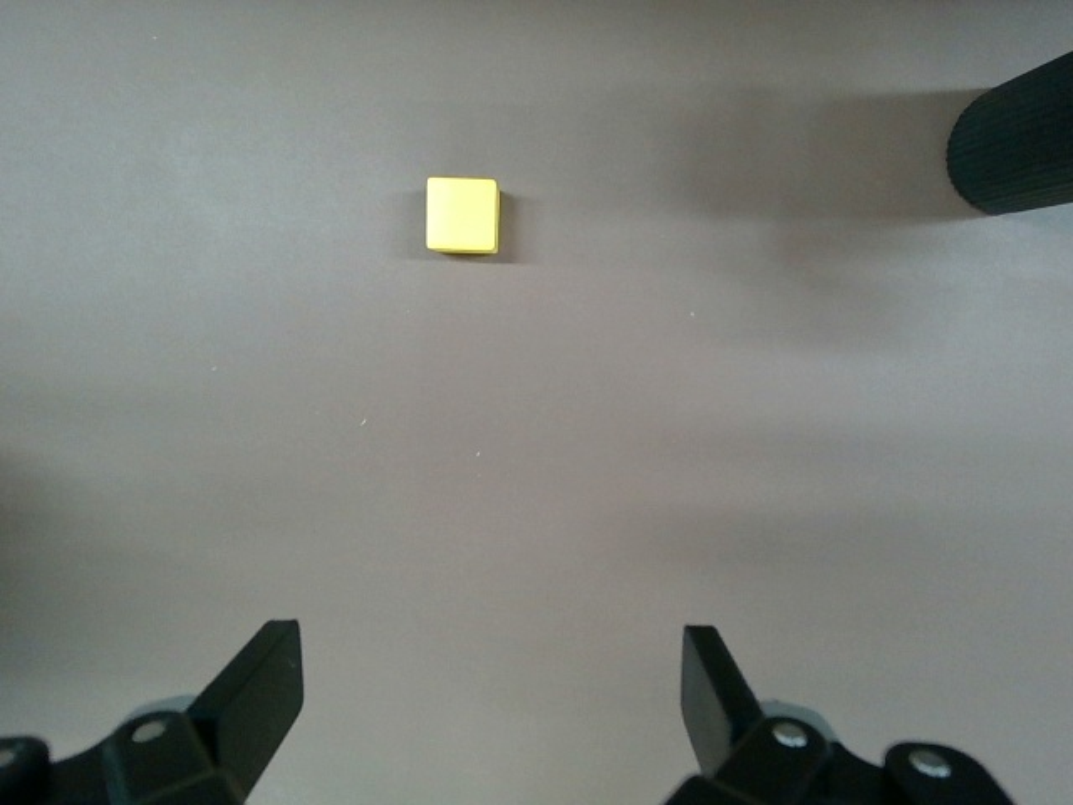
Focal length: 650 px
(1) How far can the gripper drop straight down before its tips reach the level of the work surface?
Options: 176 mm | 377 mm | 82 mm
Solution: 377 mm
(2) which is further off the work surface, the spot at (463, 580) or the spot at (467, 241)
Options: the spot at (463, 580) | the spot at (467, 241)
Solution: the spot at (467, 241)
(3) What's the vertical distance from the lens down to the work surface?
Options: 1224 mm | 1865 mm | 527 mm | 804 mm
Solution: 527 mm
